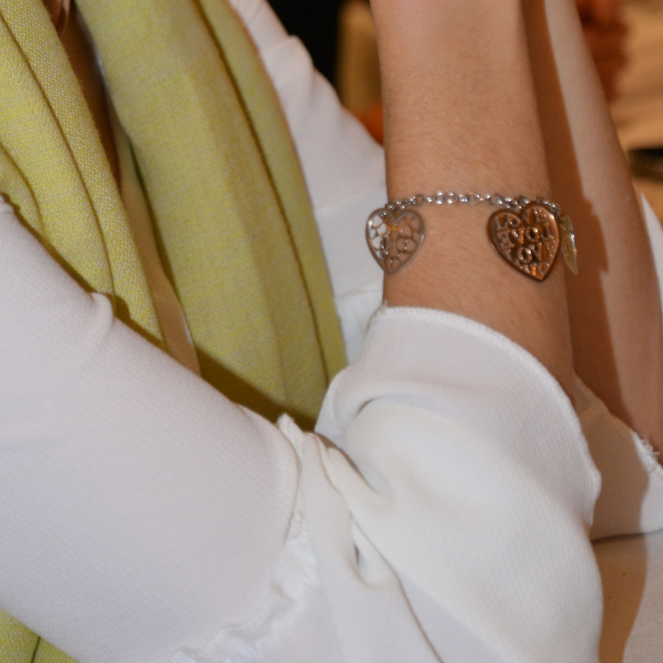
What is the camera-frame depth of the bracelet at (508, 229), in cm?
87.5
